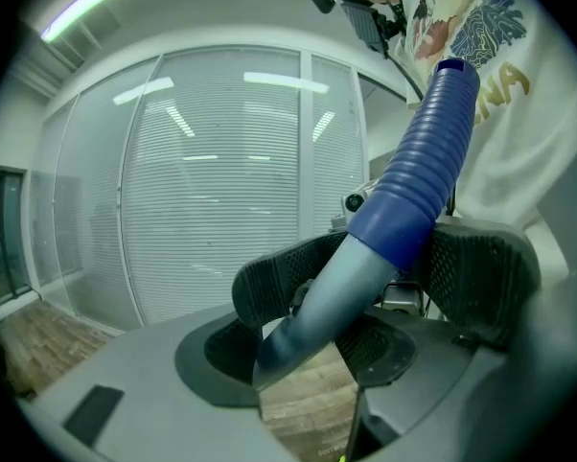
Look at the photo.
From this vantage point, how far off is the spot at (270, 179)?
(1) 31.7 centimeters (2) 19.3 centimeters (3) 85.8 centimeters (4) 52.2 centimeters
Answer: 3
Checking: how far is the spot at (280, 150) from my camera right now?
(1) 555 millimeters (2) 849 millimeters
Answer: 2
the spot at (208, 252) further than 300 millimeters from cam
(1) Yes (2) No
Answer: 1
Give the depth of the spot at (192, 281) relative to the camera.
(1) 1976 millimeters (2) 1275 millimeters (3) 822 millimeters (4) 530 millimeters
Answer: 3
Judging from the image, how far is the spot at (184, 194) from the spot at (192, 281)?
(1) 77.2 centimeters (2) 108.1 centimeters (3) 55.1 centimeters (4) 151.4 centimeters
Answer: 3
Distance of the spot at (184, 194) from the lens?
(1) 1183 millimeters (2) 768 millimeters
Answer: 2
